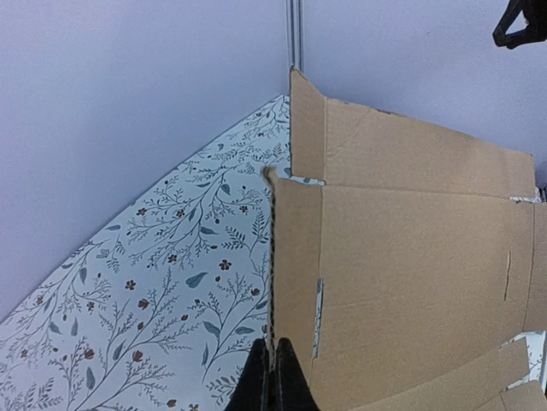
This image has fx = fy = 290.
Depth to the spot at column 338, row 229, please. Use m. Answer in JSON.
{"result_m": 0.18}
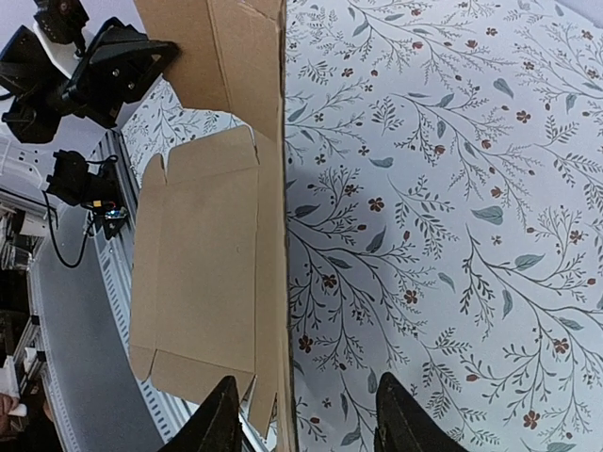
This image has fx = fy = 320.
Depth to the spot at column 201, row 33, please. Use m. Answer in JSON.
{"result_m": 0.20}
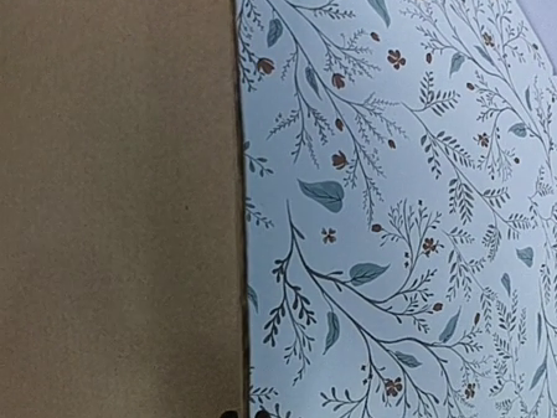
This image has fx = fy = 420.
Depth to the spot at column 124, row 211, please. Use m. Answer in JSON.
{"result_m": 0.13}
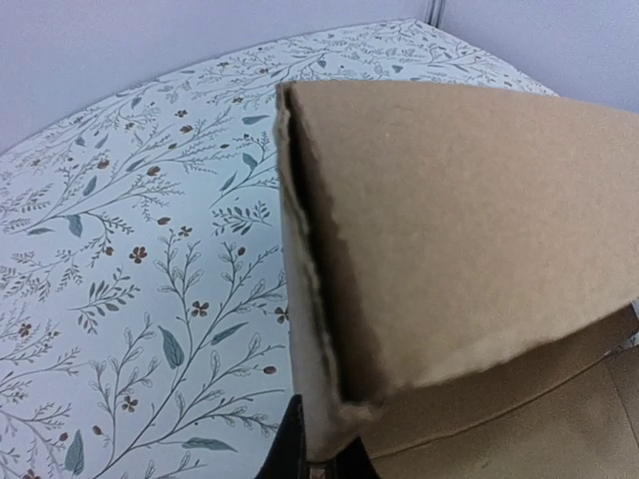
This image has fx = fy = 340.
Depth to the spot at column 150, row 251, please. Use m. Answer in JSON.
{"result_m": 0.26}
